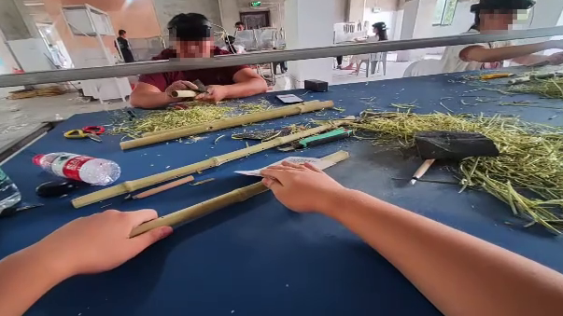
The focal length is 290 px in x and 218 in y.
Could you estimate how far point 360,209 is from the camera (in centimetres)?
34.3

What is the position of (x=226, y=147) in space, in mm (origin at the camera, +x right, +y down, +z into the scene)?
(-133, -35, 693)

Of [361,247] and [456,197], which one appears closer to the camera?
[361,247]

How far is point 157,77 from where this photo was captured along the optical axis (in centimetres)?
123.2

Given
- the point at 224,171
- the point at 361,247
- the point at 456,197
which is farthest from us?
the point at 224,171

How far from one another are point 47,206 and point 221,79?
110.6cm

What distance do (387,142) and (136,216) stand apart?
0.547m

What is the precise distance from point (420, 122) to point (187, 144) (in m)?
0.577

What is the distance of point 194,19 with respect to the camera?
1156 mm

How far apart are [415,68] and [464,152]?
5.566 ft

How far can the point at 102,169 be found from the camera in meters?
0.516

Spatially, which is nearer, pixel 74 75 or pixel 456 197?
pixel 456 197

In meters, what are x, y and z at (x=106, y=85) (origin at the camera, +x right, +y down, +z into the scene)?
(-3.053, -1.684, 4.799)

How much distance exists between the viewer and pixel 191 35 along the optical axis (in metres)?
1.220

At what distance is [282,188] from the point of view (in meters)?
0.415

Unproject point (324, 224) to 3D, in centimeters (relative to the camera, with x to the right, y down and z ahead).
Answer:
(5.5, 11.8, 40.2)

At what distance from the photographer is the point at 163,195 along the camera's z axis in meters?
0.492

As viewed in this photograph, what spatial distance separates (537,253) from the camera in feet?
1.162

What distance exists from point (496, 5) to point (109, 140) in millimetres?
1989

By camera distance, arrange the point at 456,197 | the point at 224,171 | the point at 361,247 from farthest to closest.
the point at 224,171, the point at 456,197, the point at 361,247

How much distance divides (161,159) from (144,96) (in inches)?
24.52

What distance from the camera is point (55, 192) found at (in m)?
0.501
